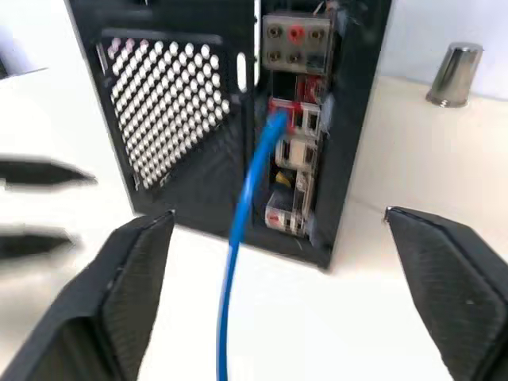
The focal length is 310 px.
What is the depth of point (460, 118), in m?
0.441
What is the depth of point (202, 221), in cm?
27.6
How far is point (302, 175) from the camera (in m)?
0.214
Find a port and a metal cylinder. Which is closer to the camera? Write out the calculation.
Port: at (286, 110), depth: about 19.0 cm
Metal cylinder: at (454, 73), depth: about 44.4 cm
Depths: 19.0 < 44.4
Closer to the camera: port
